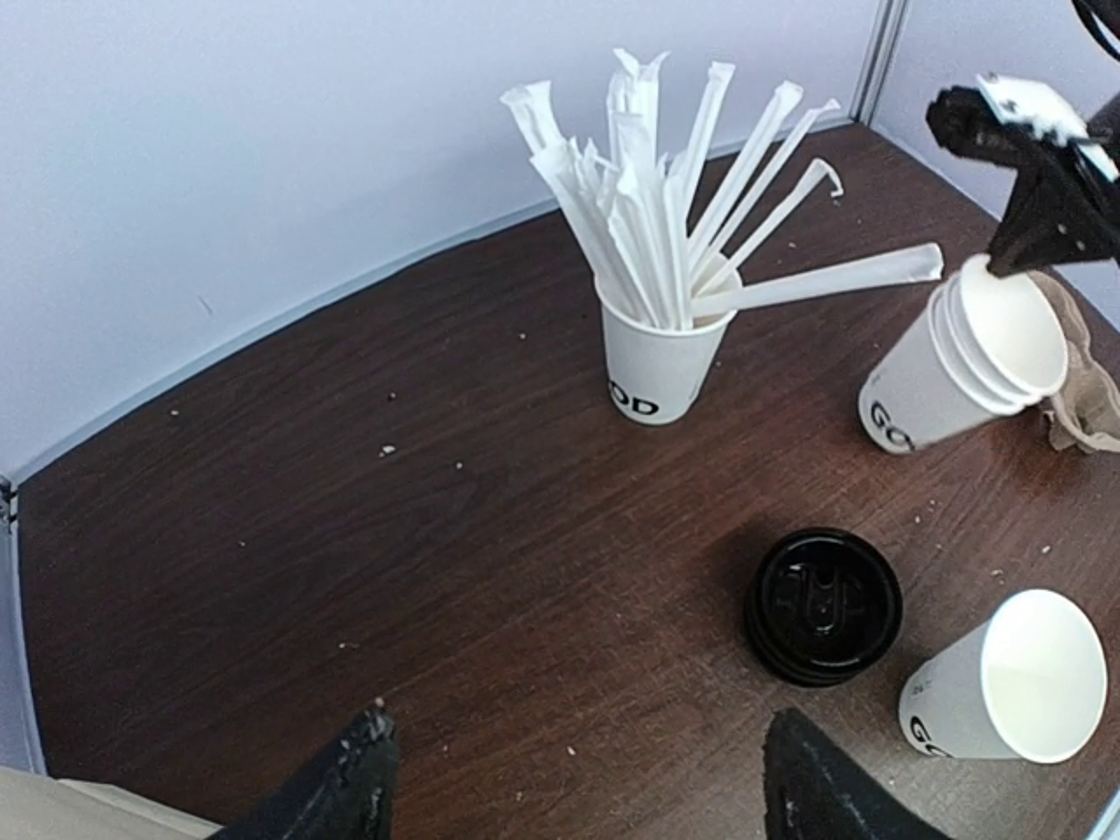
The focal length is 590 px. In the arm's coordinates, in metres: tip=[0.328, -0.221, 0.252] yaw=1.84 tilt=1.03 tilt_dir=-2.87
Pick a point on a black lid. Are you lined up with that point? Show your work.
Black lid: pixel (826, 595)
Spot straight below the gripper: (587, 778)
Error right in the image: about 0.139 m
Error up in the image: about 0.094 m
Image right, in the arm's axes = (cos(yaw), sin(yaw)) = (cos(1.84), sin(1.84)) = (-0.266, 0.964)
Image up, in the arm's axes = (-sin(yaw), cos(yaw)) = (-0.964, -0.266)
Move = error right * image right + error up * image up = 0.139 * (-0.266, 0.964) + 0.094 * (-0.964, -0.266) = (-0.128, 0.109) m
New position = tip + move = (0.328, -0.221) + (-0.128, 0.109) = (0.200, -0.112) m
Distance to move = sqrt((-0.128)^2 + 0.109^2) = 0.168 m
Lined up (within 0.02 m)? 0.168 >= 0.02, so no
